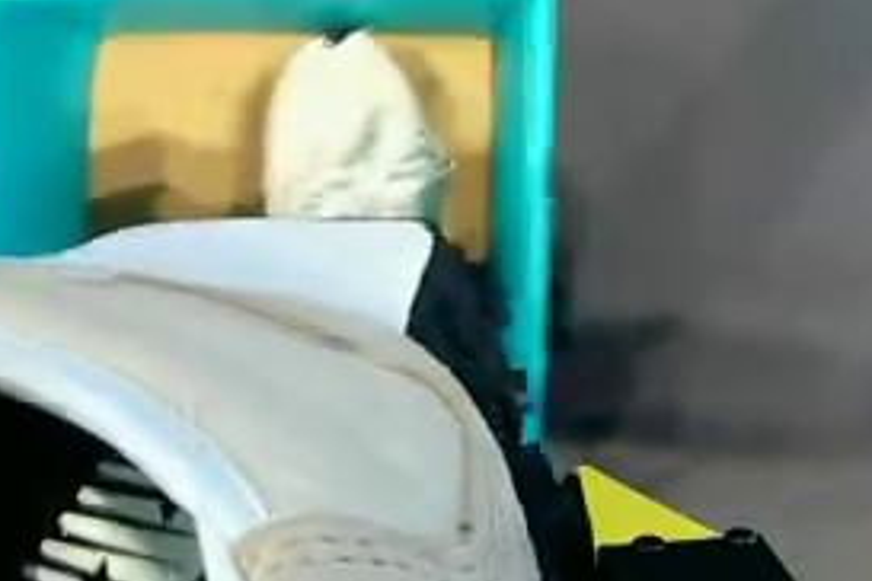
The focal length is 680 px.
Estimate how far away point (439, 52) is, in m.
0.429
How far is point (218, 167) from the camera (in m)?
0.410
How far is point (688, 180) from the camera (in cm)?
47.2
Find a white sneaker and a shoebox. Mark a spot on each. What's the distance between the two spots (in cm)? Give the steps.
White sneaker: pixel (352, 151), depth ≈ 34.9 cm
Shoebox: pixel (119, 84), depth ≈ 39.2 cm
Gap across the image ≈ 18.9 cm
Depth gap = 39.2 - 34.9 = 4.3 cm
Total distance = √(gap across the image² + depth gap²) = √(18.9² + 4.3²) = 19.4 cm
